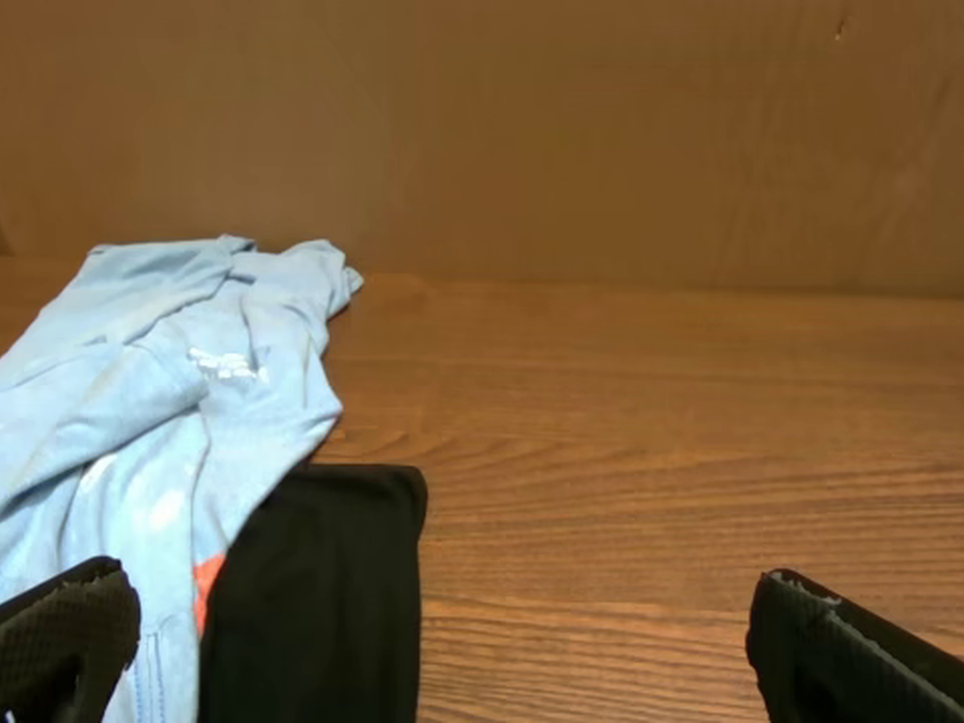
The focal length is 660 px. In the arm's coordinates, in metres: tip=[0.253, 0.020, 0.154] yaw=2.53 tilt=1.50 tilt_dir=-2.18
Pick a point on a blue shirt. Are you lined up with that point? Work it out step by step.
Blue shirt: at (101, 434)
Going straight down, the gripper lands: below the picture
Offset right in the picture ≈ -0.161 m
Offset up in the picture ≈ 0.188 m
Picture right, in the arm's axes = (cos(yaw), sin(yaw)) = (cos(2.53), sin(2.53)) = (-0.819, 0.574)
Picture up, in the arm's axes = (-sin(yaw), cos(yaw)) = (-0.574, -0.819)
Move = offset right * picture right + offset up * picture up = -0.161 * (-0.819, 0.574) + 0.188 * (-0.574, -0.819) = (0.024, -0.246) m
New position = tip + move = (0.253, 0.020) + (0.024, -0.246) = (0.277, -0.226) m
Distance to move = sqrt(0.024^2 + (-0.246)^2) = 0.247 m
Lined up (within 0.02 m)? 0.247 >= 0.02, so no
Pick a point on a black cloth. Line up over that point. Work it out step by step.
Black cloth: at (318, 591)
Going straight down, the gripper lands: below the picture
Offset right in the picture ≈ -0.048 m
Offset up in the picture ≈ 0.125 m
Picture right, in the arm's axes = (cos(yaw), sin(yaw)) = (cos(2.53), sin(2.53)) = (-0.819, 0.574)
Picture up, in the arm's axes = (-sin(yaw), cos(yaw)) = (-0.574, -0.819)
Move = offset right * picture right + offset up * picture up = -0.048 * (-0.819, 0.574) + 0.125 * (-0.574, -0.819) = (-0.032, -0.130) m
New position = tip + move = (0.253, 0.020) + (-0.032, -0.130) = (0.221, -0.110) m
Distance to move = sqrt((-0.032)^2 + (-0.130)^2) = 0.134 m
Lined up before moving (within 0.02 m)? 0.134 >= 0.02, so no
